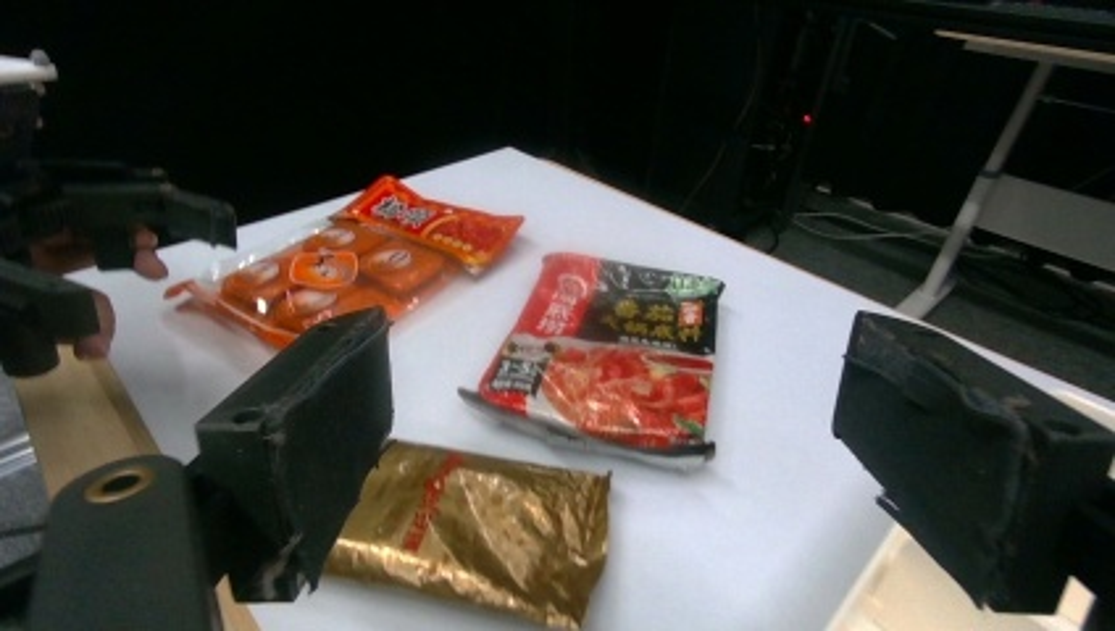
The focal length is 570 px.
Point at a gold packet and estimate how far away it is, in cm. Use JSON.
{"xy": [477, 529], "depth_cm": 27.8}
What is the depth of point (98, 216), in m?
0.29
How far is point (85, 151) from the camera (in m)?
0.91
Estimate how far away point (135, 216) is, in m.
0.29
